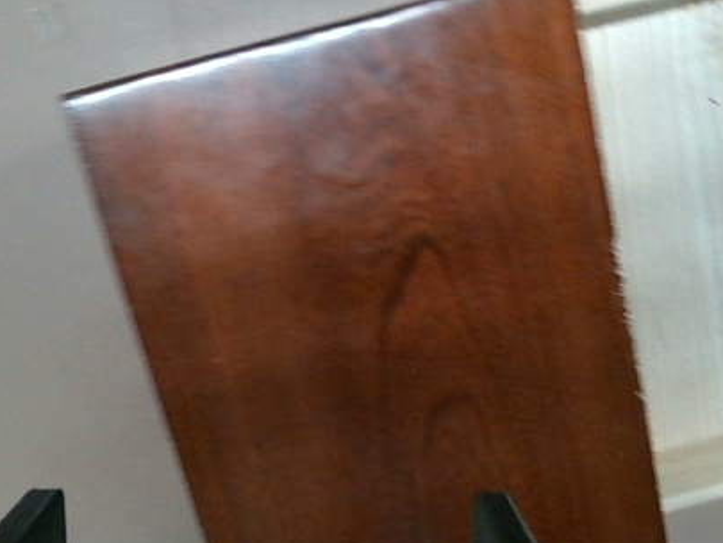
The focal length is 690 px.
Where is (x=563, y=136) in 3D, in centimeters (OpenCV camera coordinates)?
(10.1, -6.8, 35.3)

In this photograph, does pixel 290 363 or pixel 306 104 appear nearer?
pixel 306 104

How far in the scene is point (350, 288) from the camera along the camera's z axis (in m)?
0.36

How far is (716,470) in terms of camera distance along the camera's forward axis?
0.47 meters

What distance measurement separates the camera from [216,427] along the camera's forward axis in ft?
1.23

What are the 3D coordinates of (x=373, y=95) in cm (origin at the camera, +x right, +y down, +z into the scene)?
(0.6, -8.7, 34.1)

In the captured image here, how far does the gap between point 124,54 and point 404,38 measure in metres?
0.28

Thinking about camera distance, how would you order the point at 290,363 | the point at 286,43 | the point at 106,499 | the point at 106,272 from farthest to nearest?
the point at 106,499 > the point at 106,272 > the point at 290,363 > the point at 286,43

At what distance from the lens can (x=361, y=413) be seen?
1.242ft

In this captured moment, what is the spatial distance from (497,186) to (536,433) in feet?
0.46

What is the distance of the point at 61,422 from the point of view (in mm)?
584

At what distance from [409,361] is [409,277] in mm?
46

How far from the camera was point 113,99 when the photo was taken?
1.082 feet

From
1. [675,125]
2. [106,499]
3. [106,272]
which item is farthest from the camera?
[106,499]

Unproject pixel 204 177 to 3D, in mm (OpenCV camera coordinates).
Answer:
(-79, -47, 342)

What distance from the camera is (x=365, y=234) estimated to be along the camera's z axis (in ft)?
1.17

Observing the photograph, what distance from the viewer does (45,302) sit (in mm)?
559

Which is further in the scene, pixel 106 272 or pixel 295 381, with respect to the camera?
pixel 106 272

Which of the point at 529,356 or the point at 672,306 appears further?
the point at 672,306

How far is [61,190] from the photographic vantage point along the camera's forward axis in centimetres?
54.0

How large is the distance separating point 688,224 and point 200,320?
12.80 inches

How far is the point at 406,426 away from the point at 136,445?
1.026 ft

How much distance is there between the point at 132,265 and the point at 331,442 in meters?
0.14
